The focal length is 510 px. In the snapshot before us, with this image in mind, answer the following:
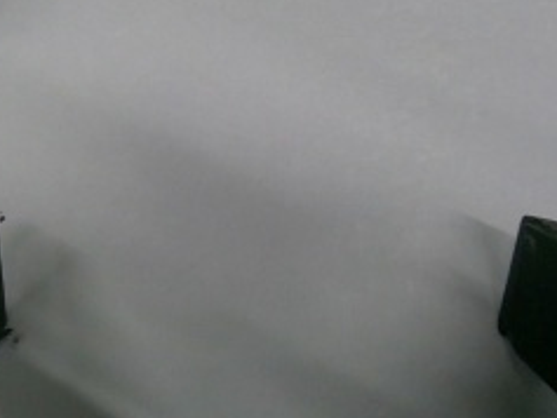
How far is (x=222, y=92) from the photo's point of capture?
0.12m

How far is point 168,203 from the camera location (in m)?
0.11

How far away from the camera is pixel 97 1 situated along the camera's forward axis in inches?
5.12

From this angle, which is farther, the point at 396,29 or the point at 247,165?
the point at 396,29

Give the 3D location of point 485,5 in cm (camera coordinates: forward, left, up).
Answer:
(14.5, -5.5, 5.5)

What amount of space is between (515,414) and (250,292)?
5.1cm

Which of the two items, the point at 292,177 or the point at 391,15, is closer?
the point at 292,177

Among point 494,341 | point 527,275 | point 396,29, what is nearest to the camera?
point 527,275

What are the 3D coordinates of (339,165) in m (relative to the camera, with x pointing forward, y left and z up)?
(0.119, -0.013, 0.010)

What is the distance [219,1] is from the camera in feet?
0.44

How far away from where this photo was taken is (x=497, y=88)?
0.438 ft

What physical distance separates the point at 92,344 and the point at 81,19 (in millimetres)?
84

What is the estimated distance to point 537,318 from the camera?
3.28 inches

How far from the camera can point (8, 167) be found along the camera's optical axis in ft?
0.35

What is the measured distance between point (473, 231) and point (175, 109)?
2.81 inches

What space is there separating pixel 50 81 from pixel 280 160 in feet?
0.20

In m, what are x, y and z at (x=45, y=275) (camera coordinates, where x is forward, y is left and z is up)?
(0.099, 0.047, -0.014)

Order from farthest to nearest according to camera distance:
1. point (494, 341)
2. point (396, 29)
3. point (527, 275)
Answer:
point (396, 29)
point (494, 341)
point (527, 275)

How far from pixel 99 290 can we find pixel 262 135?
0.05 metres

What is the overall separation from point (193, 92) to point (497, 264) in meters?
0.08

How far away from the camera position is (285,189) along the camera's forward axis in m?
0.12

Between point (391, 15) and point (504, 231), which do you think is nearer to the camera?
point (504, 231)

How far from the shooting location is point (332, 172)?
11.8 centimetres
